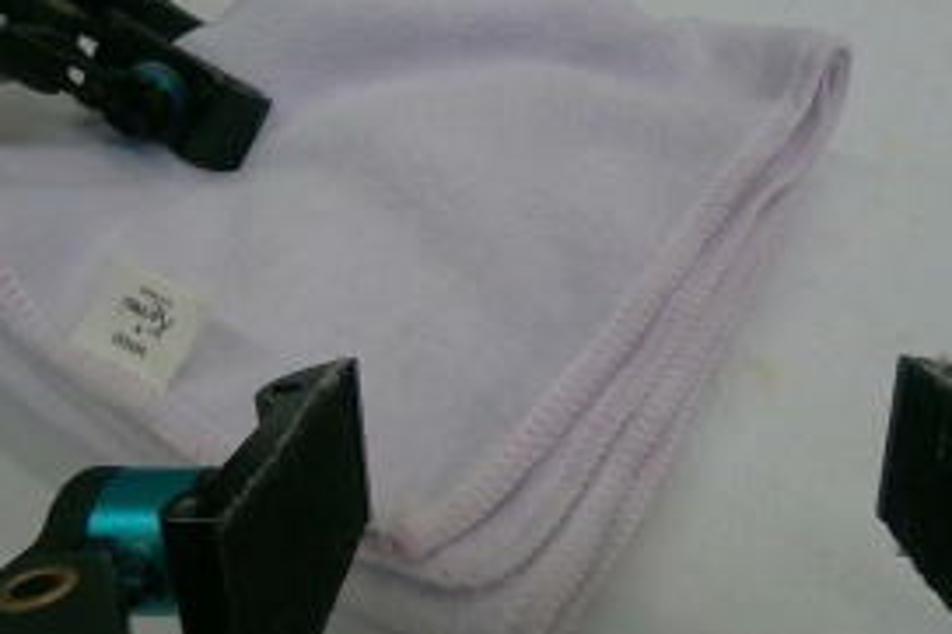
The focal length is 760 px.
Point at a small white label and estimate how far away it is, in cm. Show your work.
Position in the image: (134, 327)
Edge pixels: (98, 298), (190, 348)
Apparent size = √((190 − 98)² + (348 − 298)²) = 105 px
Real size ≈ 2.2 cm
Distance = focal length × real size / apparent size = 760 × 2.2 / 105 = 15.9 cm
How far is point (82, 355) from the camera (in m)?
0.157
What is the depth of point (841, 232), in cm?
20.8
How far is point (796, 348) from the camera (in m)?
0.183
